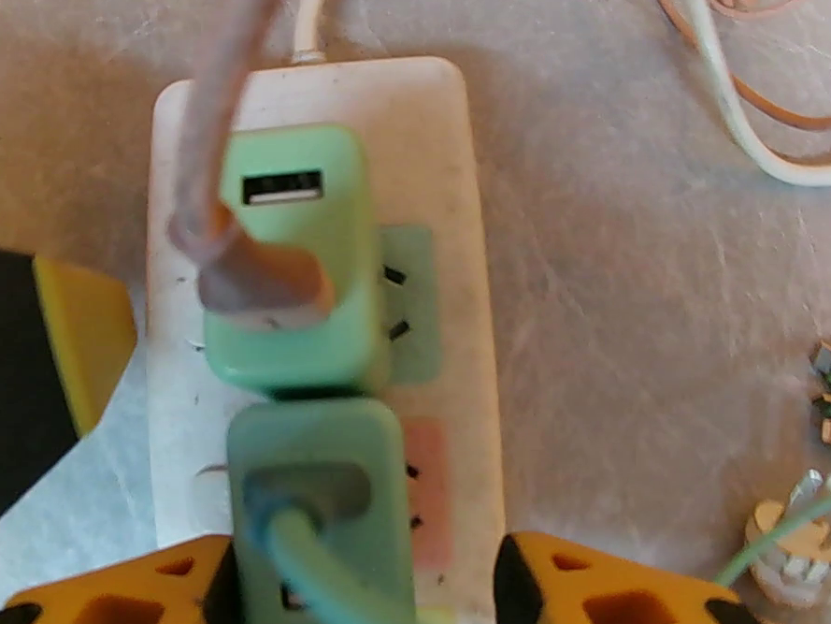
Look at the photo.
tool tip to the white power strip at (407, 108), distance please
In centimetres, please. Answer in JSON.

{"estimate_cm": 9.6}

